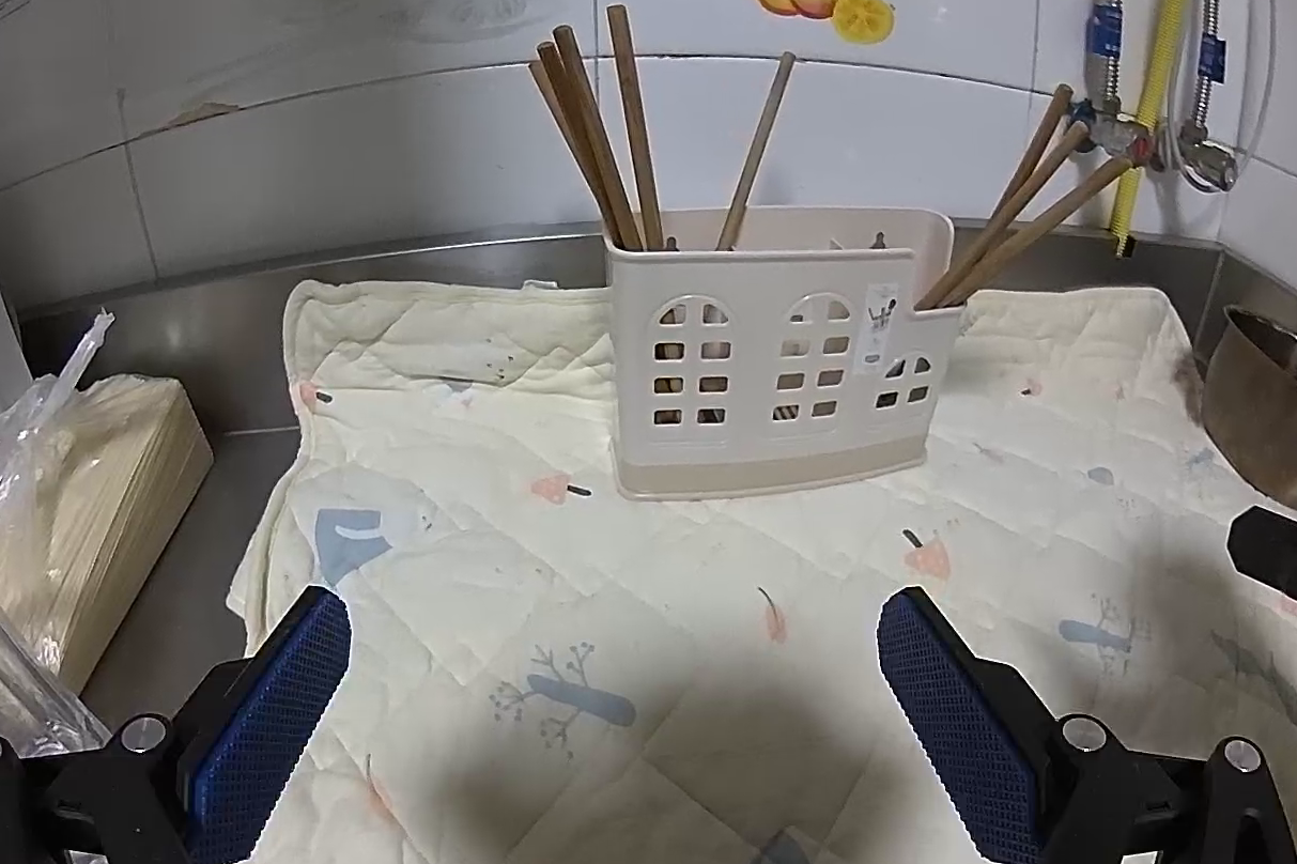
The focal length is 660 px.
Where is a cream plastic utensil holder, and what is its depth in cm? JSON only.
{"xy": [782, 360], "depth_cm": 31.4}
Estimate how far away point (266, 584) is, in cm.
28.7
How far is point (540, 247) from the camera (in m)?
0.394
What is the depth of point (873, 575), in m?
0.303
